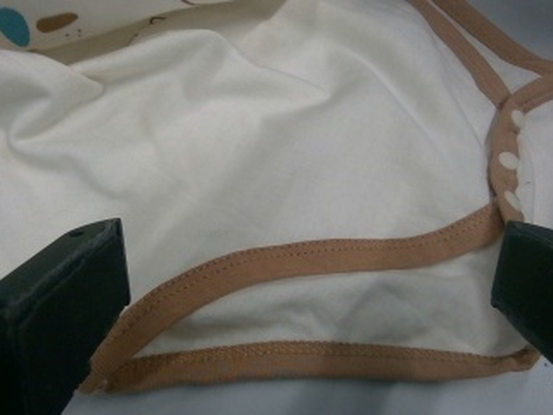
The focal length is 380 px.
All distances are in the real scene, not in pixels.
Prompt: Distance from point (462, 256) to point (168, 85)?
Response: 14.2 cm.

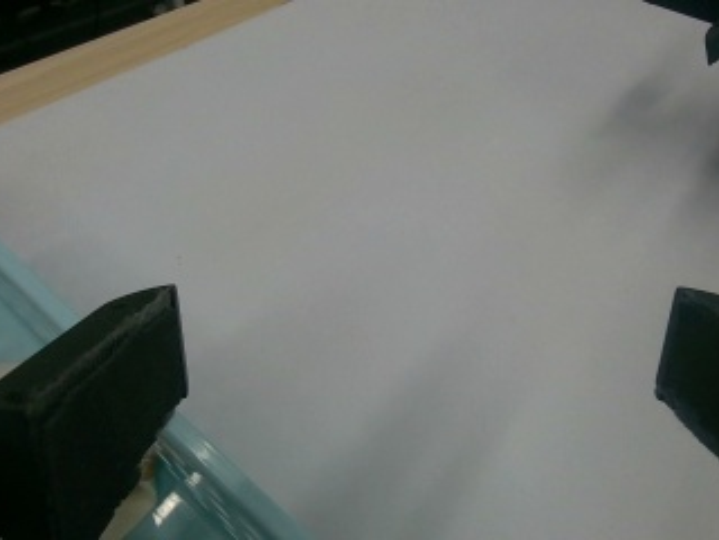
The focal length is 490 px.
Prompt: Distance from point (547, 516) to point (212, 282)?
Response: 19.0 cm.

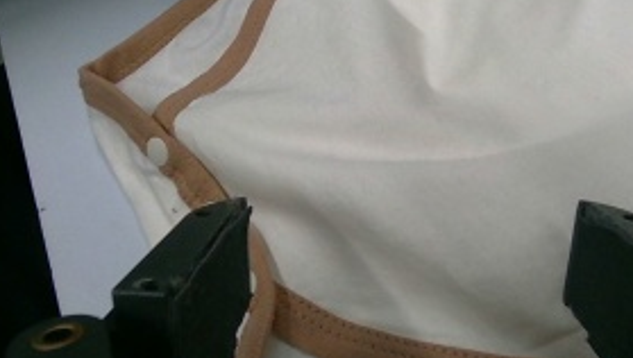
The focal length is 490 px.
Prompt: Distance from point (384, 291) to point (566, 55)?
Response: 9.4 cm.

